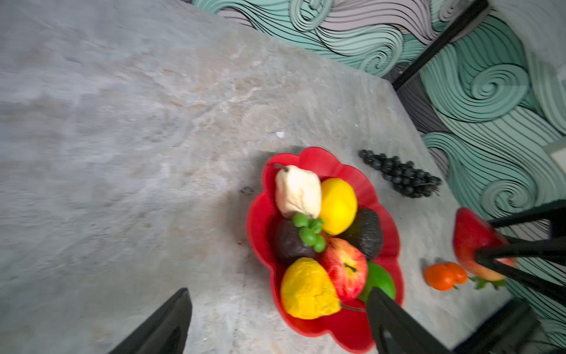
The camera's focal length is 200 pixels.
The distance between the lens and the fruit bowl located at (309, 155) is 32.3 cm.
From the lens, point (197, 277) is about 22.5 cm away.
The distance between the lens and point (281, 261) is 24.5 cm.
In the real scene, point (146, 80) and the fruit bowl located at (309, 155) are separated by 27.4 cm, point to point.
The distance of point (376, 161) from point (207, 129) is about 36.0 cm.
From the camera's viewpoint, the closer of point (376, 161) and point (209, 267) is point (209, 267).
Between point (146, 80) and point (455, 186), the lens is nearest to point (146, 80).
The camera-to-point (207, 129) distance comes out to 31.6 cm.
